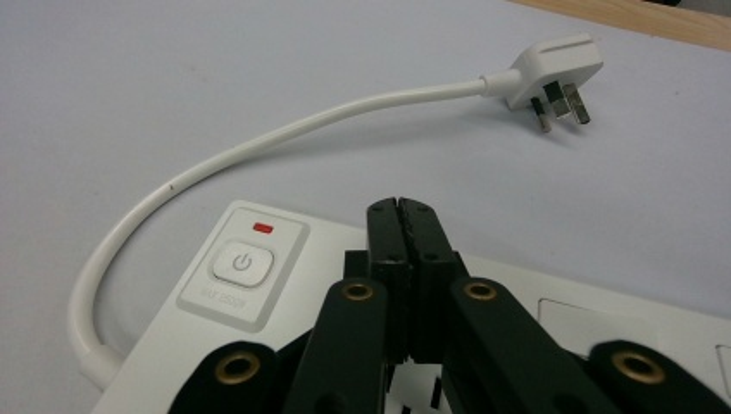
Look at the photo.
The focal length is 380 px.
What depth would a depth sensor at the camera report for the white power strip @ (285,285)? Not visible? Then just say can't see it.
roughly 11.1 cm
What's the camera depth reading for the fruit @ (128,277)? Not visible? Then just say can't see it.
can't see it
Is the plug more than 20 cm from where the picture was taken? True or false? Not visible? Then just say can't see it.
false
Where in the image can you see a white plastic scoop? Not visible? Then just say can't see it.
can't see it
